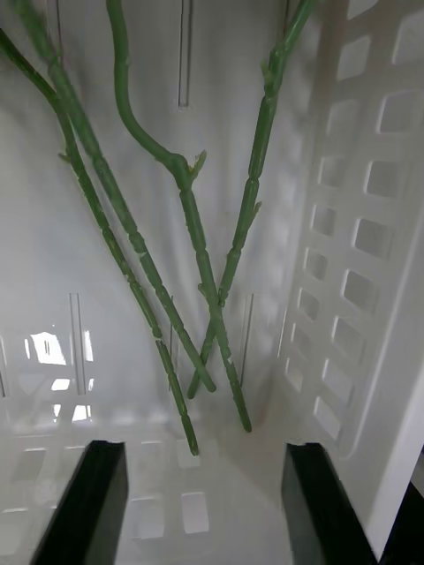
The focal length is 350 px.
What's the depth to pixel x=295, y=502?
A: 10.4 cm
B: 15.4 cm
A: 10.4 cm
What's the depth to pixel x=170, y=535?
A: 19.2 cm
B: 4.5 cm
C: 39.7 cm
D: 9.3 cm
A: 19.2 cm
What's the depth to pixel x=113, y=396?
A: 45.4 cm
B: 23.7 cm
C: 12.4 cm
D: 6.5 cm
B: 23.7 cm
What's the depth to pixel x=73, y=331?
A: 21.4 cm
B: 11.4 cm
A: 21.4 cm
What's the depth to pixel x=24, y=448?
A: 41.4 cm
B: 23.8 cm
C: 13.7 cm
B: 23.8 cm
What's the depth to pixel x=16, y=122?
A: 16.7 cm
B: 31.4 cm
A: 16.7 cm
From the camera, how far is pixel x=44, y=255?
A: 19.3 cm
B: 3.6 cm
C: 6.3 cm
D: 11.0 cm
A: 19.3 cm
